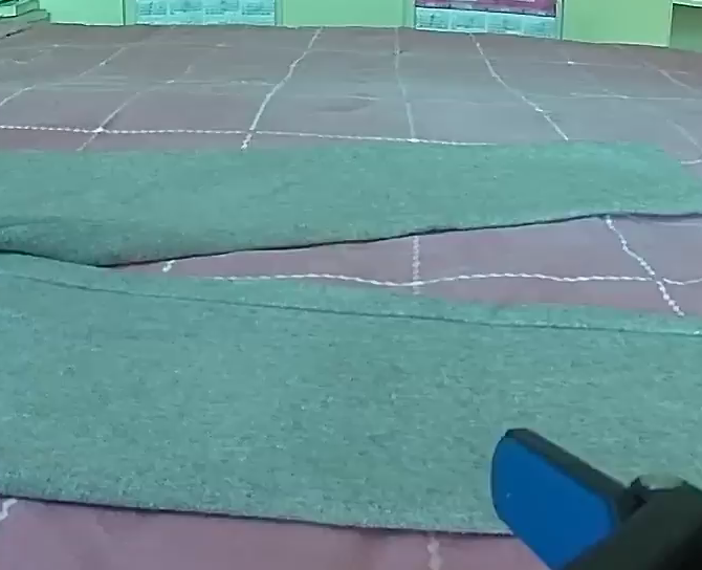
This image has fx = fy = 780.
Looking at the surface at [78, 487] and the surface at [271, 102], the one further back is the surface at [271, 102].
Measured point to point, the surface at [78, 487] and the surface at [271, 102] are 647 mm apart.
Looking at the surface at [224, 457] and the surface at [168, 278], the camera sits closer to the surface at [224, 457].
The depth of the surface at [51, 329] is 377 mm.
